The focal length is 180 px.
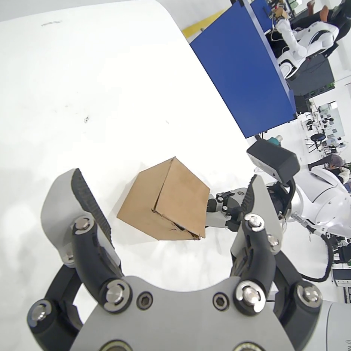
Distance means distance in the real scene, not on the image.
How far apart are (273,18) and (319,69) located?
3017mm

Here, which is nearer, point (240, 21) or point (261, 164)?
point (261, 164)

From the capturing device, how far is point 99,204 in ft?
0.76

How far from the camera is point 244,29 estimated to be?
0.73 meters

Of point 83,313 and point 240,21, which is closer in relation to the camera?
point 83,313

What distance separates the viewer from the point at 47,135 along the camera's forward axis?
0.676 feet

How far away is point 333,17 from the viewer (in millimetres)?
1513

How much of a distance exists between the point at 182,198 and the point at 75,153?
0.473 ft

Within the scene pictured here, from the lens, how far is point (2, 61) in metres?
0.19

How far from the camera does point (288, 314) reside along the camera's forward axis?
64 mm

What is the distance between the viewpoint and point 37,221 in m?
0.18

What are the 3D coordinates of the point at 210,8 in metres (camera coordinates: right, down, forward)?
(0.563, -2.718, 2.761)

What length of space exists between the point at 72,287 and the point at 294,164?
250 millimetres

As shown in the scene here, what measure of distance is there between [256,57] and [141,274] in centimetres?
96.1

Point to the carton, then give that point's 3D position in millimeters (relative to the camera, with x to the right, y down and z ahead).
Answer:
[166, 206], at (-10, 35, 200)

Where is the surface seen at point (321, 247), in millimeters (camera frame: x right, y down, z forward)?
(3955, 1966, 4533)

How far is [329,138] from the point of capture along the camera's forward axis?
17.222 ft

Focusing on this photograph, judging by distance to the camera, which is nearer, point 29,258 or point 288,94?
point 29,258
